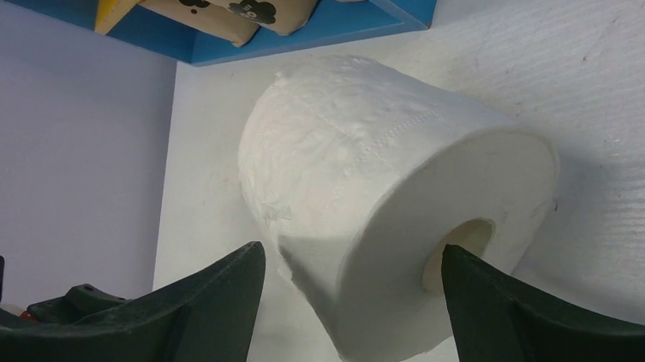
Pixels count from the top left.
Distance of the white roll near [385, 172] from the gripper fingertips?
About 54 mm
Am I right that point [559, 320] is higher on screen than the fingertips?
No
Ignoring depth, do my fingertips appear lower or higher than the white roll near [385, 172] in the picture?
Lower
